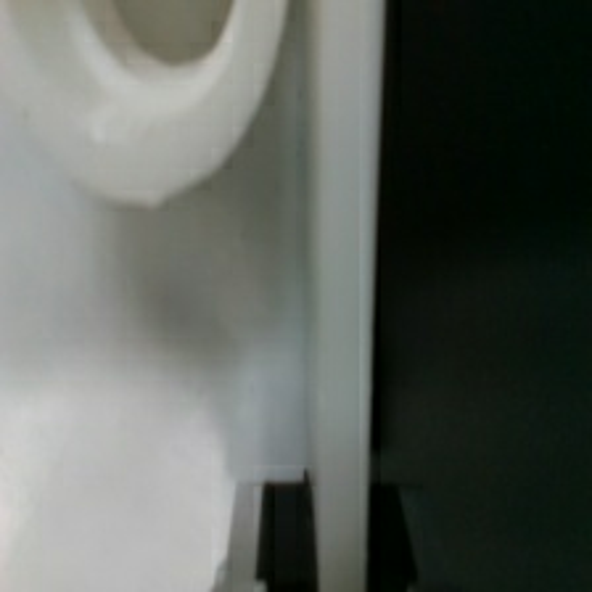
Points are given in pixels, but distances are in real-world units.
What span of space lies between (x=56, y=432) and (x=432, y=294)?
7.8cm

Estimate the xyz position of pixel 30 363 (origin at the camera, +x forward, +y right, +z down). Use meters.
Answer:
(0.082, -0.053, 0.008)

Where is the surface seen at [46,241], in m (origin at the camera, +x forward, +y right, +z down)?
(0.077, -0.047, -0.005)

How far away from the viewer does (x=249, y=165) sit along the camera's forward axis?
7.2 cm

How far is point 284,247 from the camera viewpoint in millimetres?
67

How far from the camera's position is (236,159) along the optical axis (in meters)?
0.073

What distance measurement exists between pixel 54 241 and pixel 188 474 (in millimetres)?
37

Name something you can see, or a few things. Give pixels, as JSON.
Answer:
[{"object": "rounded socket", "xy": [165, 93]}]

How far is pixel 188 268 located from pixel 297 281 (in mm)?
24

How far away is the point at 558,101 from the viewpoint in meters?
0.079

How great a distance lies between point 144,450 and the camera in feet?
0.290

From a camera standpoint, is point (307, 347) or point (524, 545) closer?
point (307, 347)

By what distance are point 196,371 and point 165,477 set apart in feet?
0.053

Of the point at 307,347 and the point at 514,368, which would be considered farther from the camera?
the point at 514,368

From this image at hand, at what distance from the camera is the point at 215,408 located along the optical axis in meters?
0.088

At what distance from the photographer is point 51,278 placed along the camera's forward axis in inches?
3.09

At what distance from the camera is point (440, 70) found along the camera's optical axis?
0.076 metres
